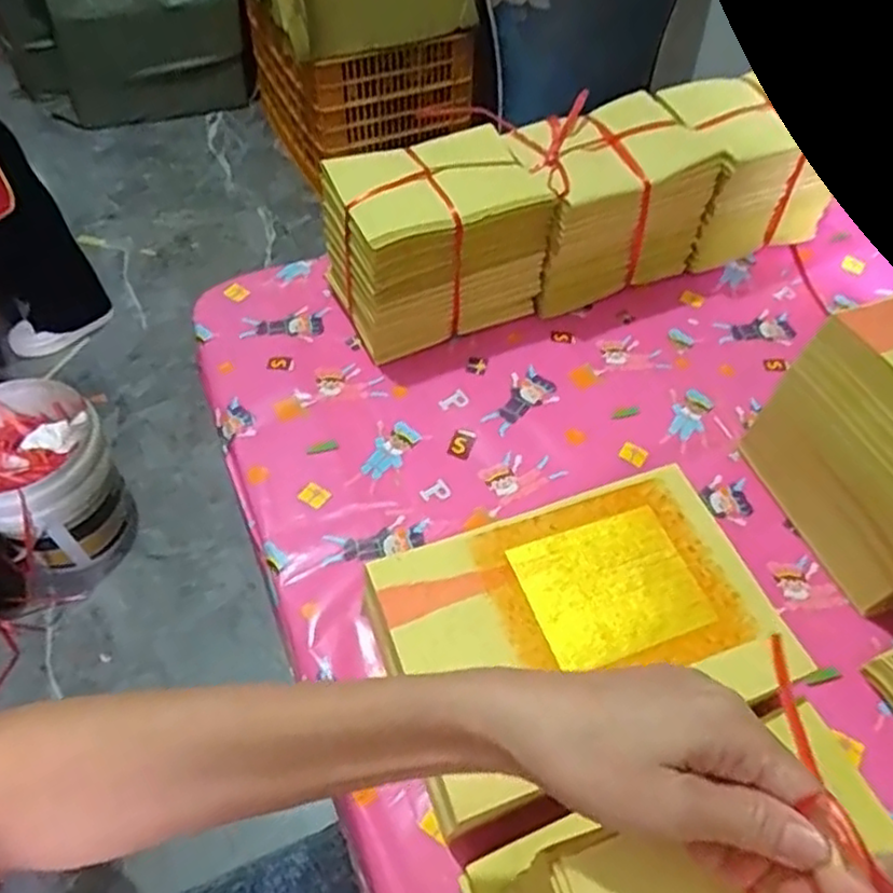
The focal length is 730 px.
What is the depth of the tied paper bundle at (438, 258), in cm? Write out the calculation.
Edges: (329, 268), (554, 217)
Physical size ~ 20.5 cm
Size in the image = sqrt((554 - 329)**2 + (268 - 217)**2) = 231 px
Distance from the camera = focal length * physical size / size in the image = 730 * 20.5 / 231 = 64.8 cm
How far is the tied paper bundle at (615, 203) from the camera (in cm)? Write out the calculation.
Edges: (644, 91), (542, 316)
Physical size ~ 23.4 cm
Size in the image = sqrt((644 - 542)**2 + (316 - 91)**2) = 247 px
Distance from the camera = focal length * physical size / size in the image = 730 * 23.4 / 247 = 69.2 cm
